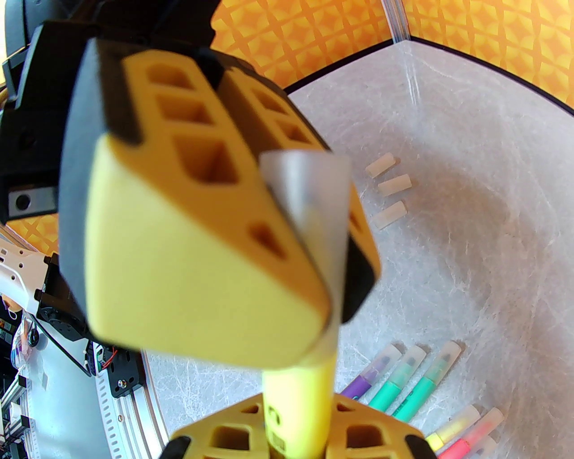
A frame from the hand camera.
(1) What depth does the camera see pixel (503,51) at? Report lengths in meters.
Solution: Its depth is about 0.320 m.
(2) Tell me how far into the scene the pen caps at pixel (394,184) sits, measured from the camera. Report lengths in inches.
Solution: Somewhere near 12.8 in.
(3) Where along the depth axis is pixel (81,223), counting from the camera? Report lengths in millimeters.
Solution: Approximately 40 mm.
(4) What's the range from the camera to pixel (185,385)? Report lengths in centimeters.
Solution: Around 28.6 cm.
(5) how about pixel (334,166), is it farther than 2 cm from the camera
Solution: yes
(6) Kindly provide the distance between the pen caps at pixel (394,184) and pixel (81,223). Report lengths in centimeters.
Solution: Just about 33.0 cm.
